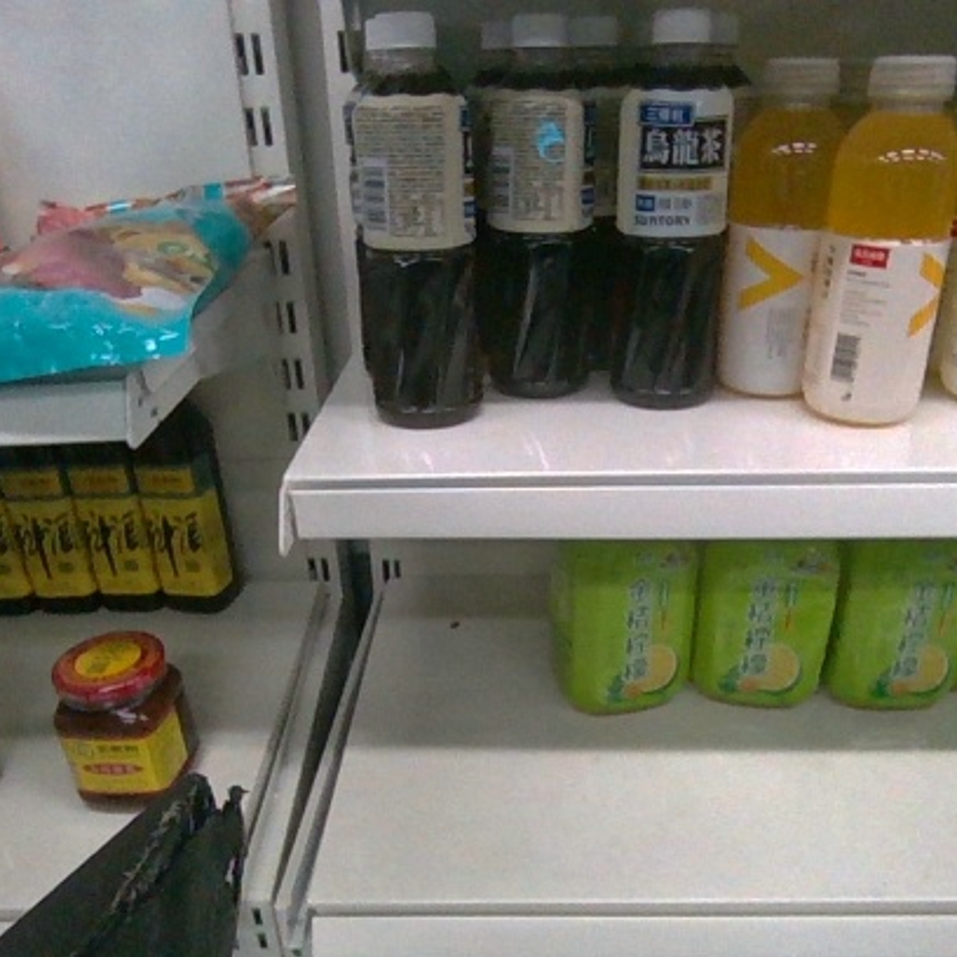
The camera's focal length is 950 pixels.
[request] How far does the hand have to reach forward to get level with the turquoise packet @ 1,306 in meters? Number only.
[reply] 0.365
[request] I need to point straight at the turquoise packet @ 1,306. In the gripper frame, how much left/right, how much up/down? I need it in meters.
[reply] 0.243 left, then 0.043 down
